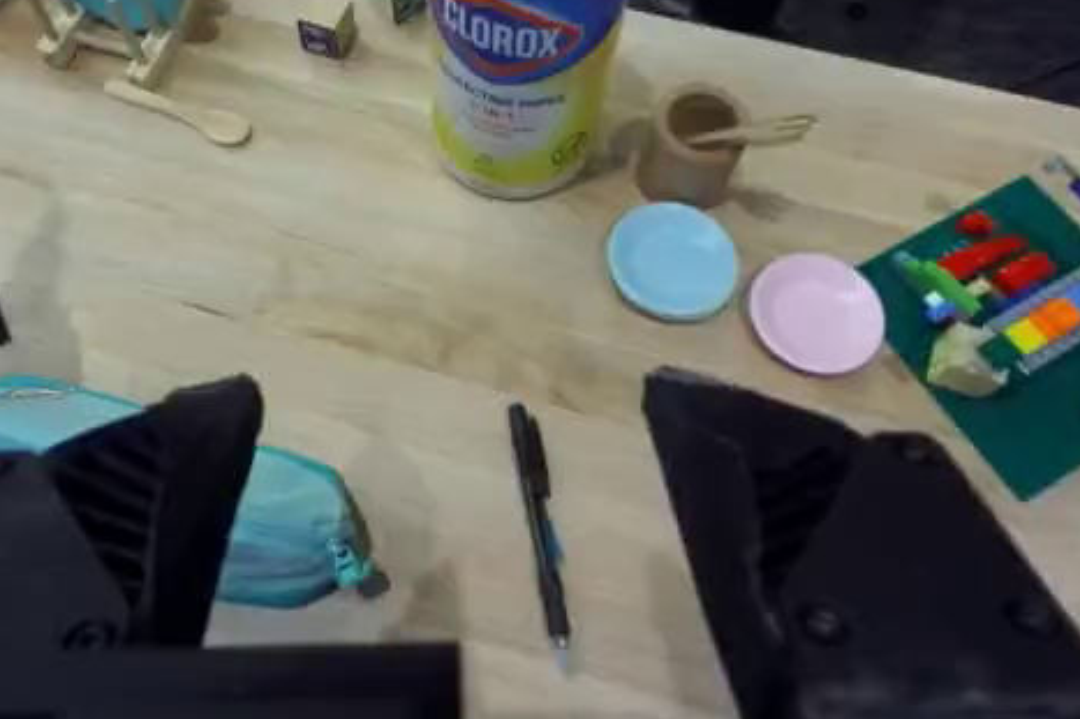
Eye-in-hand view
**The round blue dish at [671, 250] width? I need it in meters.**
0.077

